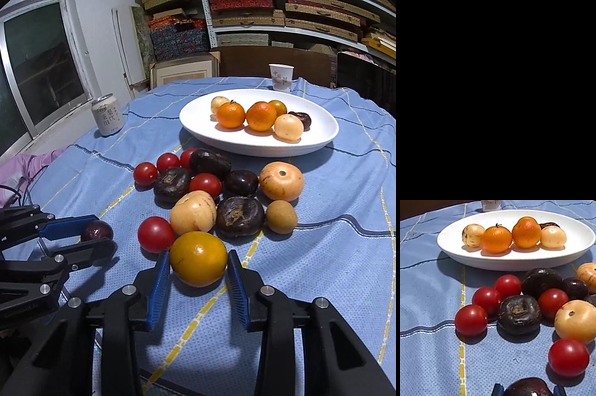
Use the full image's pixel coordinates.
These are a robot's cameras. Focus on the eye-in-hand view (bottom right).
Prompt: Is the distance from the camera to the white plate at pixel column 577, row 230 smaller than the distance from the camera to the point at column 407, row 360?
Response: No.

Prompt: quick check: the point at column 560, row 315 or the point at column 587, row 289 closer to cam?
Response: point at column 560, row 315

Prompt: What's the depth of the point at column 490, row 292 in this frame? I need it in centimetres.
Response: 20.2

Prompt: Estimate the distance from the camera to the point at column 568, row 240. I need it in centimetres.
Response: 34.0

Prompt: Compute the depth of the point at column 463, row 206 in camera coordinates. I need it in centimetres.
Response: 66.1

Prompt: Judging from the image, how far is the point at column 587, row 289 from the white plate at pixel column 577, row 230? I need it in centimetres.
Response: 19.0

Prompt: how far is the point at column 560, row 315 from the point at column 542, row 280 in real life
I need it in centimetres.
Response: 4.3

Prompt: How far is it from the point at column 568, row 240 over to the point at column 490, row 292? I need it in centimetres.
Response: 21.3

